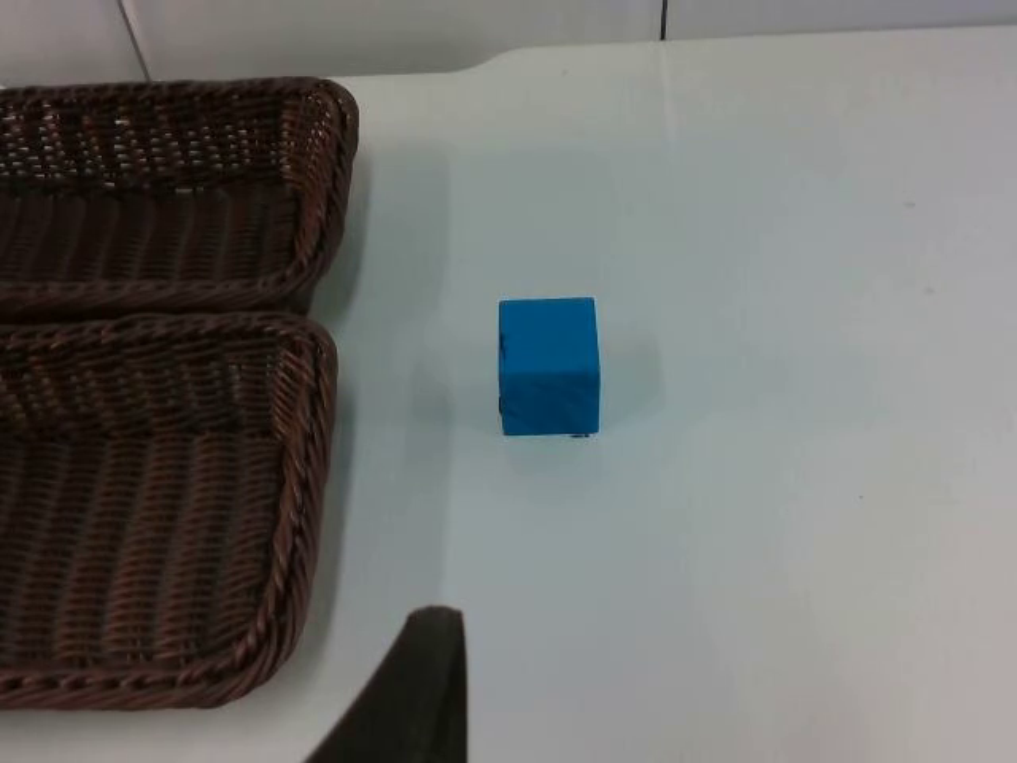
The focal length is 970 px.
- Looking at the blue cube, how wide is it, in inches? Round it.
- Roughly 2 in.
